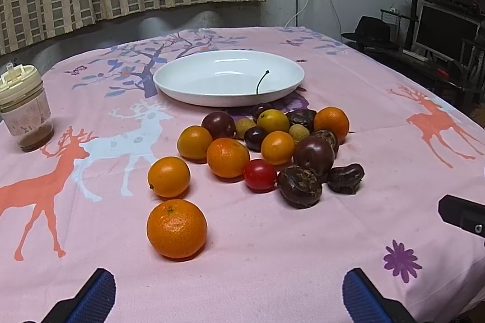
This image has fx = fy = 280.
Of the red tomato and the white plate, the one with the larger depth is the white plate.
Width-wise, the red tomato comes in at 30 mm.
